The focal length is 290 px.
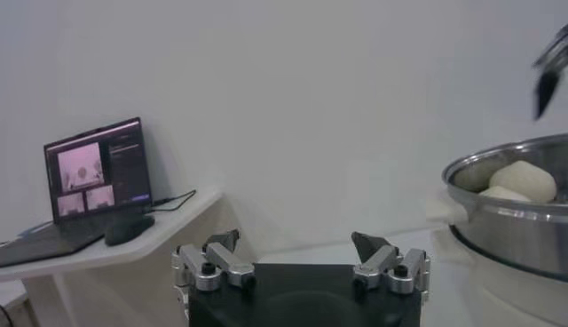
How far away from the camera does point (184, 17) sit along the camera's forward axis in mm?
763

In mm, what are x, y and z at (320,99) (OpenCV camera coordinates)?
(88, -160, 725)

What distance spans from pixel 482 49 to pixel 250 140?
577 millimetres

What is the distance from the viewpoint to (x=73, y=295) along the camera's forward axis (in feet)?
3.34

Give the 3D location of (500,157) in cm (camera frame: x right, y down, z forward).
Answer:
(33.7, -1.1, 45.4)

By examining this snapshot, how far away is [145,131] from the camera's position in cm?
84.6

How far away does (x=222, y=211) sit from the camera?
0.83 meters

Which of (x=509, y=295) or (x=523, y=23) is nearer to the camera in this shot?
(x=509, y=295)

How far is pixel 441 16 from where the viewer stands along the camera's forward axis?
2.095ft

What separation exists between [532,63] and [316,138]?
1.606 feet

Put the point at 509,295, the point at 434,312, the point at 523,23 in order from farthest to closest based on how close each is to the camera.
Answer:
the point at 523,23
the point at 434,312
the point at 509,295

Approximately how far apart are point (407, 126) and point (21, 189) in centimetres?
123.8

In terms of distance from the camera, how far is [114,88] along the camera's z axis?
33.22 inches

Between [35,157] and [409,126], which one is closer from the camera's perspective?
[409,126]

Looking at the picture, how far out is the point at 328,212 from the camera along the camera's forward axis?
2.522ft

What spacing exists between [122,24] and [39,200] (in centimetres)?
65.7

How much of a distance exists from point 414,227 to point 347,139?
10.83 inches

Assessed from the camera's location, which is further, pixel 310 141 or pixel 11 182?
pixel 11 182

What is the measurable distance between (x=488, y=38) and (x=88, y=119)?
1.08 meters

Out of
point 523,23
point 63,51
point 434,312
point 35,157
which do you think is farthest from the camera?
point 35,157

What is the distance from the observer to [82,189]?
2.842 ft

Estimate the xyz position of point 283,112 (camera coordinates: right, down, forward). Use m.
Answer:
(-0.005, -0.134, 0.750)

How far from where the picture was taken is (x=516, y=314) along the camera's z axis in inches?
12.69
